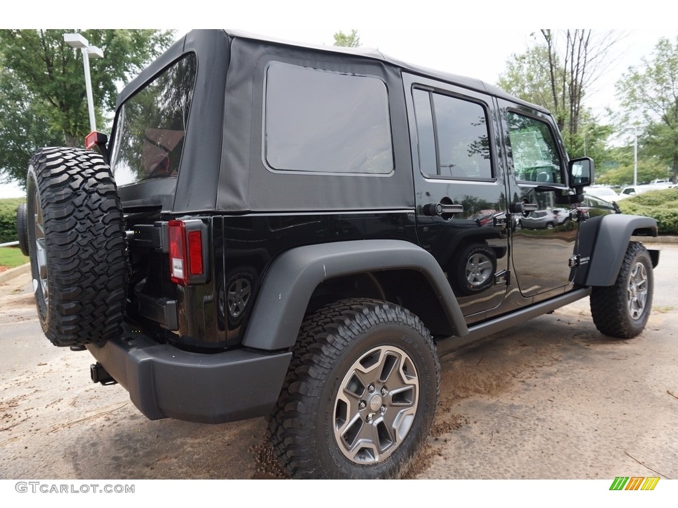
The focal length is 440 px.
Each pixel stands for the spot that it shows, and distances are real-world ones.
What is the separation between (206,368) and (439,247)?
139 cm

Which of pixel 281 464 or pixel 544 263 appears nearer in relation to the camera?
pixel 281 464

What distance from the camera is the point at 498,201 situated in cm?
281

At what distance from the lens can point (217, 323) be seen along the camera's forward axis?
1674 mm

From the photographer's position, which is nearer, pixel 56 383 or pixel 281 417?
pixel 281 417

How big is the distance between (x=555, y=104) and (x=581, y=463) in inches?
482

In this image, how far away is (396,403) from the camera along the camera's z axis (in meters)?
2.07

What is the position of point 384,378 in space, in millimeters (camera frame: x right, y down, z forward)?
(212, 580, 2041)

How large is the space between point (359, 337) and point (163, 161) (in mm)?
1252

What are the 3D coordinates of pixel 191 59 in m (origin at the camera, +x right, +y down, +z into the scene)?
(-0.63, -0.83, 1.87)

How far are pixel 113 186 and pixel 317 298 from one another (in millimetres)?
1017

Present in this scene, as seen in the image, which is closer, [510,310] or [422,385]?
[422,385]

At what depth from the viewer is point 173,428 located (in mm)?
2609

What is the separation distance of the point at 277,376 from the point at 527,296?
2.15m

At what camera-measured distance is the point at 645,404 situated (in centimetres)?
275

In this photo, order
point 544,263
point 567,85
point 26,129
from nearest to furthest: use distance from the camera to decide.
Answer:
point 544,263 < point 567,85 < point 26,129

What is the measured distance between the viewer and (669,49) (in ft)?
72.3

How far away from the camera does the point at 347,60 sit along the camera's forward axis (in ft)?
6.89

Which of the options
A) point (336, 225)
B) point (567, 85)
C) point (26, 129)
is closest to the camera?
point (336, 225)

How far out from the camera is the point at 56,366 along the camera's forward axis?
365cm

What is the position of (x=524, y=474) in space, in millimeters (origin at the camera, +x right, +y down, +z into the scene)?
(885, 1056, 2090)

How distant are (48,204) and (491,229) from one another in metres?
2.33

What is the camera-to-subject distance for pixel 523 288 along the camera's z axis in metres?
3.07
